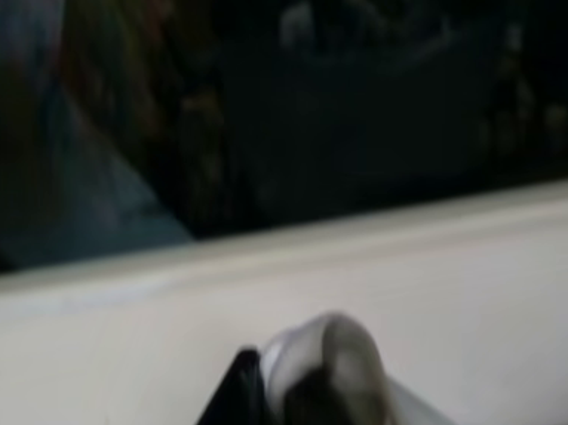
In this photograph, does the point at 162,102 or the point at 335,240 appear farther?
the point at 335,240

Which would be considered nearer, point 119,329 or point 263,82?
point 263,82

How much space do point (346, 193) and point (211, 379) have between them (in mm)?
288

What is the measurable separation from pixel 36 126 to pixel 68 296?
0.19 metres

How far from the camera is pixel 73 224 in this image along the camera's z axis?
549 mm

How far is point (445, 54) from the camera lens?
1.650 ft

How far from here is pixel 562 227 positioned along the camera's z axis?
0.55m

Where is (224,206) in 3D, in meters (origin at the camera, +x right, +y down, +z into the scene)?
(-0.069, -0.007, 0.554)

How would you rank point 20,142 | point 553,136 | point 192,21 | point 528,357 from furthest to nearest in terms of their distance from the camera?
point 528,357 → point 553,136 → point 20,142 → point 192,21

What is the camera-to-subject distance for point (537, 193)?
55.4 centimetres

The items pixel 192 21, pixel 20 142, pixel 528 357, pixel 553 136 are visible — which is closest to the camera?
pixel 192 21

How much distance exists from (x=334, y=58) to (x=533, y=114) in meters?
0.23

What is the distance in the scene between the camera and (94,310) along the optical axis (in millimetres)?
547

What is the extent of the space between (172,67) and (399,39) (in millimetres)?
235

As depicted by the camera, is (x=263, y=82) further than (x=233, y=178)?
No

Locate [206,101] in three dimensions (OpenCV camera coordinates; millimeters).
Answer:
(-82, -117, 505)

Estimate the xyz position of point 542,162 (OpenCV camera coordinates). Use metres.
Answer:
(0.299, -0.058, 0.561)

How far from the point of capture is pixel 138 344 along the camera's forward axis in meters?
0.57

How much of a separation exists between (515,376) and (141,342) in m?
0.49

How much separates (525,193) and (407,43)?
222 millimetres

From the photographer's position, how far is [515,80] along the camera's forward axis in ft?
1.71

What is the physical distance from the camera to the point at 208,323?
0.57 metres

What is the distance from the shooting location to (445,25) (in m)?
0.49
